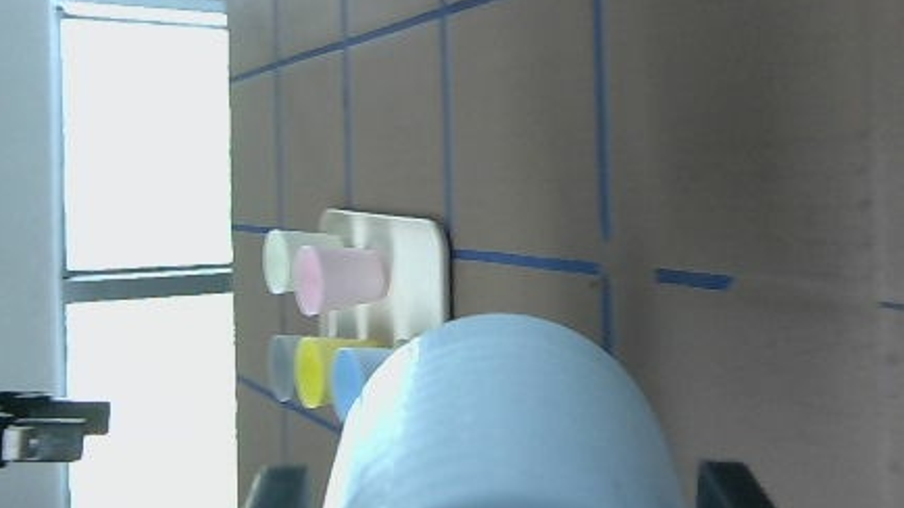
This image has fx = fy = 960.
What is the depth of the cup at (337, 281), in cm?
106.2
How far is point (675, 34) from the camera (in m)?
0.668
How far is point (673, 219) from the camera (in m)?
0.672
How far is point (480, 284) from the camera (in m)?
0.899
